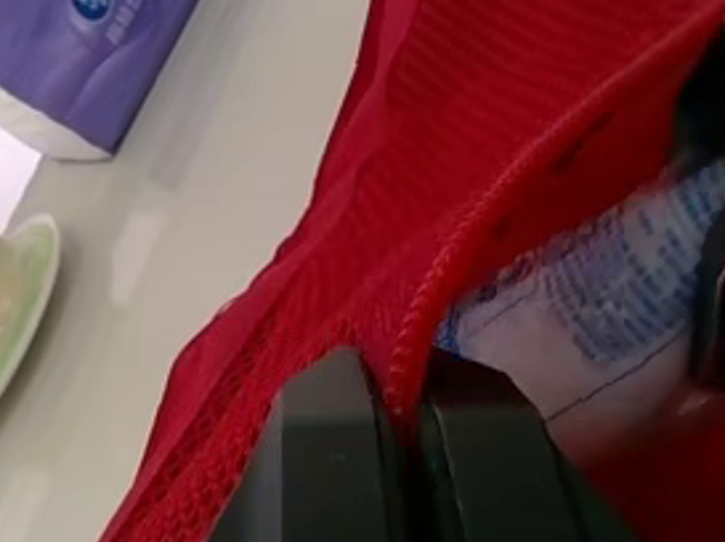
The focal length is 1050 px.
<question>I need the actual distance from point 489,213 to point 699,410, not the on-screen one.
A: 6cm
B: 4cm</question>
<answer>B: 4cm</answer>
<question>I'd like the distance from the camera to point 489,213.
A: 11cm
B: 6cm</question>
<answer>A: 11cm</answer>
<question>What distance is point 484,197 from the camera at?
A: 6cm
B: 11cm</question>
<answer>B: 11cm</answer>
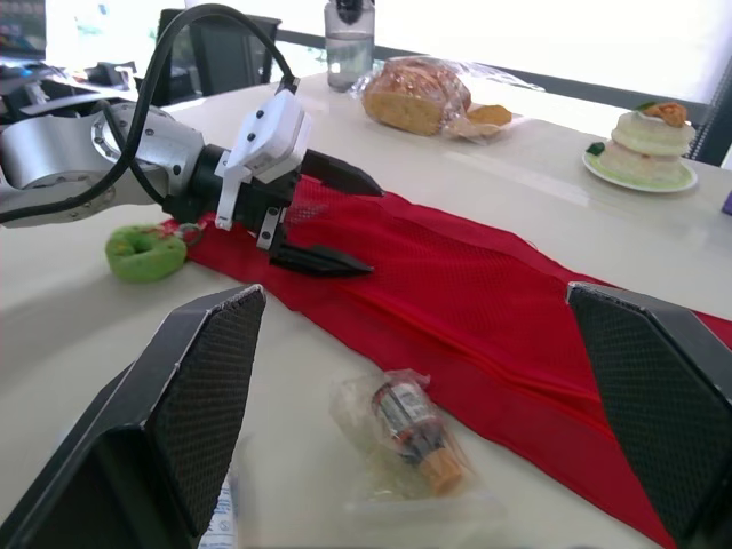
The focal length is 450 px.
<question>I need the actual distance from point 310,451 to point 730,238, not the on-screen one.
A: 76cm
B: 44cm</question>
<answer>B: 44cm</answer>
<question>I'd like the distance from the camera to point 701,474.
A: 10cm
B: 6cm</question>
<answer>B: 6cm</answer>
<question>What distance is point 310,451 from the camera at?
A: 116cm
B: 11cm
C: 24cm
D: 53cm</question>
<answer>C: 24cm</answer>
